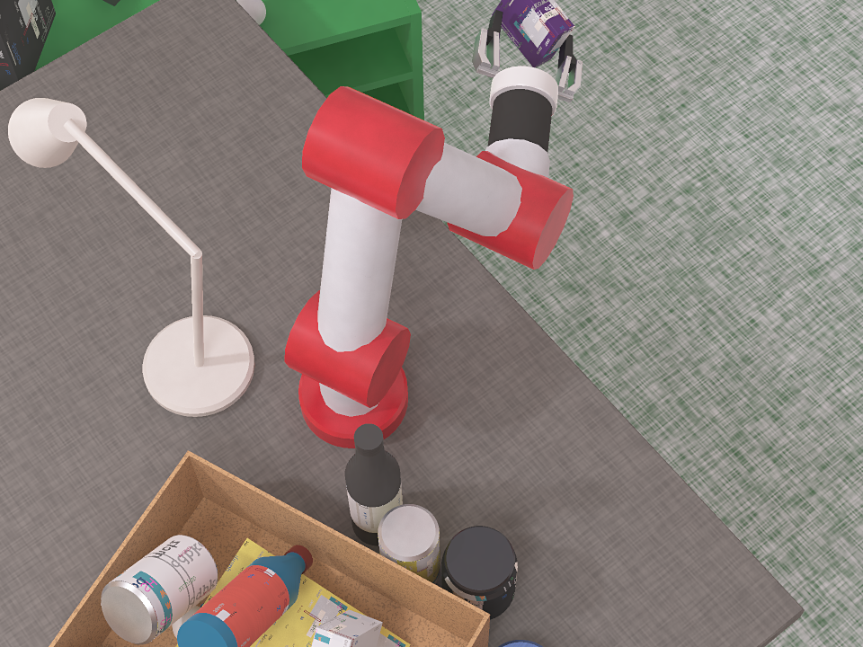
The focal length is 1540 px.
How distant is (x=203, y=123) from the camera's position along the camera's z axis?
6.792 feet

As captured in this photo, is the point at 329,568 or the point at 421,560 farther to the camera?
the point at 329,568

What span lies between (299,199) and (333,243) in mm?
421

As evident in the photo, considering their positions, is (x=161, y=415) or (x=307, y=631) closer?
(x=307, y=631)

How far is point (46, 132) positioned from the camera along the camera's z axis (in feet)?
5.13

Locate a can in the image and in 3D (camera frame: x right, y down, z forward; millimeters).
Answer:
[159, 589], at (-277, 272, 1575)

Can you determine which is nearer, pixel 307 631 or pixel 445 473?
pixel 307 631

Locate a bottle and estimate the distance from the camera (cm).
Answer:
(371, 483), 163.7 cm

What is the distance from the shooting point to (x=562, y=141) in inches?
120.09

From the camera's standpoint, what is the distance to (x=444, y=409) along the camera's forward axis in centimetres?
185.8

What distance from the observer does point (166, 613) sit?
157.6 centimetres

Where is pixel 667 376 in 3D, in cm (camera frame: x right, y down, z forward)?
(42.7, 9.5, 279.3)

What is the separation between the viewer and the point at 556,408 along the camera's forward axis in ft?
6.09

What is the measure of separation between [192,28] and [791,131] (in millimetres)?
1382

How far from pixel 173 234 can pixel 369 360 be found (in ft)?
0.86

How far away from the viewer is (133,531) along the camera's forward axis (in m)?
1.66

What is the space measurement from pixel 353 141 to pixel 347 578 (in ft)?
1.75

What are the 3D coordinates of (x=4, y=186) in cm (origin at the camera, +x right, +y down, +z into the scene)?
(-56.0, -18.0, 202.4)

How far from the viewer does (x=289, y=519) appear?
1695mm
